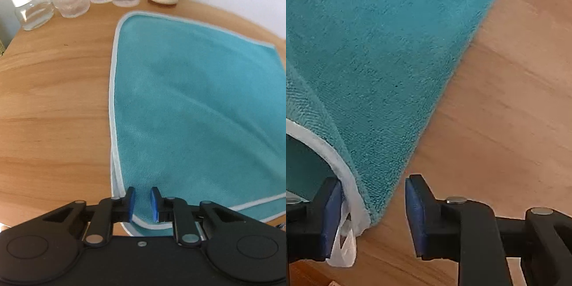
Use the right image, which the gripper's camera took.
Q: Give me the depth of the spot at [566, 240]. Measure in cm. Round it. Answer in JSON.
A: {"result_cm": 9}
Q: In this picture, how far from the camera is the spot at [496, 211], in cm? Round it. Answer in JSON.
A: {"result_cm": 18}
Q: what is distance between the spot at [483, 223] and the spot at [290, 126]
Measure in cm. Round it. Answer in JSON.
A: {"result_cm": 12}
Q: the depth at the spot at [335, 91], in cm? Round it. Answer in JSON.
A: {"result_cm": 19}
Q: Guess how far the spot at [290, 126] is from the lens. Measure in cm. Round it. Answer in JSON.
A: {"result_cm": 18}
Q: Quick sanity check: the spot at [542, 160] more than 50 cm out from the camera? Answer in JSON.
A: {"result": false}
